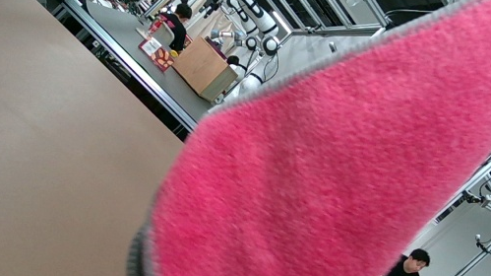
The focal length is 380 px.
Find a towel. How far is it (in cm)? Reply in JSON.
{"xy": [298, 190], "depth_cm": 13.9}
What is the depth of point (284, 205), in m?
0.141
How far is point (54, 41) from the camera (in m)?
1.119
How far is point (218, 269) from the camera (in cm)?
14.5
